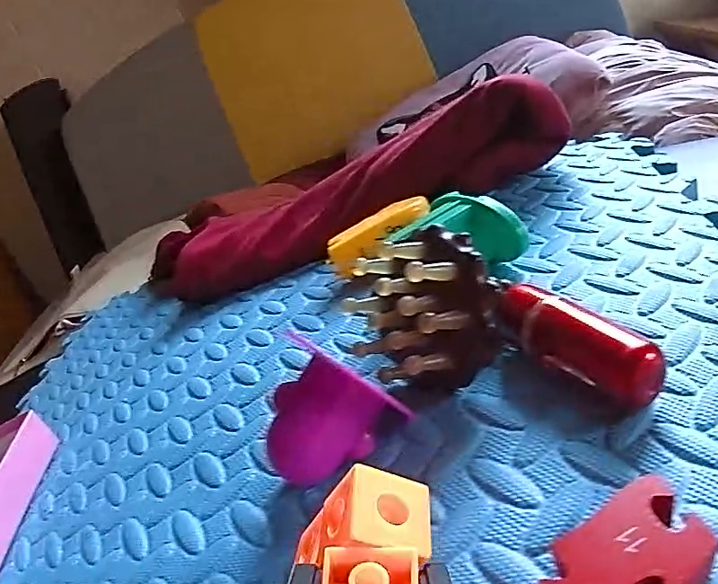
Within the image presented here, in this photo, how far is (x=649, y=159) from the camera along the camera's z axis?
0.356 metres

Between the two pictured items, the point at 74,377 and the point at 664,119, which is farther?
the point at 664,119

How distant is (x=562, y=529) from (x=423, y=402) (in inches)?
3.31

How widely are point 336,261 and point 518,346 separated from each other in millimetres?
150

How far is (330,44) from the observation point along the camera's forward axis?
0.924 m

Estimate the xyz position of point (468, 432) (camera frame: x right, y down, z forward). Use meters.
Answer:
(0.039, 0.049, 0.189)

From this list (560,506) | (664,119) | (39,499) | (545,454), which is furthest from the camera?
(664,119)

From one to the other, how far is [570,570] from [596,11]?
1.014m

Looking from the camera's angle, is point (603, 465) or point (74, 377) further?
point (74, 377)

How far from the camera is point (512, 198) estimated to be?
36.1cm

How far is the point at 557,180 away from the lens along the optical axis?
0.368m

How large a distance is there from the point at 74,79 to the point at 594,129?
1.230 meters

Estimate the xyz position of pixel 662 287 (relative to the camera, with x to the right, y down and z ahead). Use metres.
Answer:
(0.134, -0.009, 0.221)

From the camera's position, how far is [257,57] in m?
0.951

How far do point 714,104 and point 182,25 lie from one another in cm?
92.2

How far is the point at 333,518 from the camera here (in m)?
0.117

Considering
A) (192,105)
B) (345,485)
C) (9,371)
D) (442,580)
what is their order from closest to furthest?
(442,580)
(345,485)
(9,371)
(192,105)

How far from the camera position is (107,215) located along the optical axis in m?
1.091

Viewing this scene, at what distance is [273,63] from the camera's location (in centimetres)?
94.9

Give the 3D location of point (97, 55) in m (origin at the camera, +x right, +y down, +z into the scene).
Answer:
(-0.632, -0.629, 1.184)

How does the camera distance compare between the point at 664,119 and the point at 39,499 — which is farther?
the point at 664,119

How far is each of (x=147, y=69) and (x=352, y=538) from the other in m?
1.118

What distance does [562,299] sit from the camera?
0.192 m
